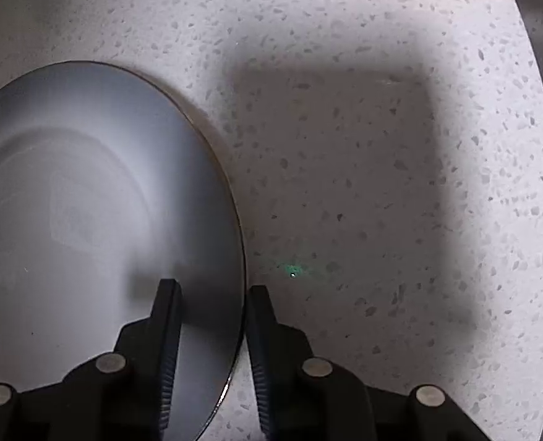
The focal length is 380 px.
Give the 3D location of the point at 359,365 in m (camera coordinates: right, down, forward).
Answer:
(0.032, 0.052, 0.127)

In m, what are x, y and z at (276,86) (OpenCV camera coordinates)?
(0.003, -0.053, 0.144)

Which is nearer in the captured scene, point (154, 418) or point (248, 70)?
point (154, 418)

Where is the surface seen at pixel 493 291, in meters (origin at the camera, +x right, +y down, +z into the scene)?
(0.082, 0.026, 0.121)

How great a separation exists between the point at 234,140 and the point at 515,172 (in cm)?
11.2

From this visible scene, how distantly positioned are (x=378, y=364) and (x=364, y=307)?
0.072 feet

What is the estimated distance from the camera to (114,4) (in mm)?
166

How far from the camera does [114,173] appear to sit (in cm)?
14.5

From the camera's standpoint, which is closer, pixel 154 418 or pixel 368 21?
pixel 154 418

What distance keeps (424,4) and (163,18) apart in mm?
122

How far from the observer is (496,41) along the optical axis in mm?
130

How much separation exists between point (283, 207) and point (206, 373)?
66mm

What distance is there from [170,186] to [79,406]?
91 millimetres

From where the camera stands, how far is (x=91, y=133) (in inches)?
5.78

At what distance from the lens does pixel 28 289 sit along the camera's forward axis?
146 millimetres

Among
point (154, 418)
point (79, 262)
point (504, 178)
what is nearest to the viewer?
point (154, 418)

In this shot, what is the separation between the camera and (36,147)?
154 mm

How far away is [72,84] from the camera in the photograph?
0.489 ft

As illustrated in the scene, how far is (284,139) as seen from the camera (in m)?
0.141

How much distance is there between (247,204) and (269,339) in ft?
0.198

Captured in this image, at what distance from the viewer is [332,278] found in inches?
5.20

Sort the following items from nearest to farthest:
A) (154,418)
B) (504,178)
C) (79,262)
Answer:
1. (154,418)
2. (504,178)
3. (79,262)

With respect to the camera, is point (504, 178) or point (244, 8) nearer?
point (504, 178)
